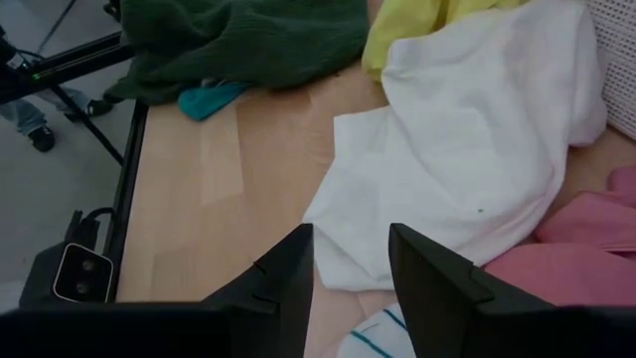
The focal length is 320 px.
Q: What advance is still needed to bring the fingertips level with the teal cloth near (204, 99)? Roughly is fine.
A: 298 mm
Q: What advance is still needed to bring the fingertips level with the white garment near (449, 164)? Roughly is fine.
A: 112 mm
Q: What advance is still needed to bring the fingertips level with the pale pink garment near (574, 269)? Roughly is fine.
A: 47 mm
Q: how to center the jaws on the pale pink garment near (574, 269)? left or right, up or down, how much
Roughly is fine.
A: 125 mm to the right; 49 mm down
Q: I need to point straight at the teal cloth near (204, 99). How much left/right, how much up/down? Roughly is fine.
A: 150 mm to the left; 11 mm up
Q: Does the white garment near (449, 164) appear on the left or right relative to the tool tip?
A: Right
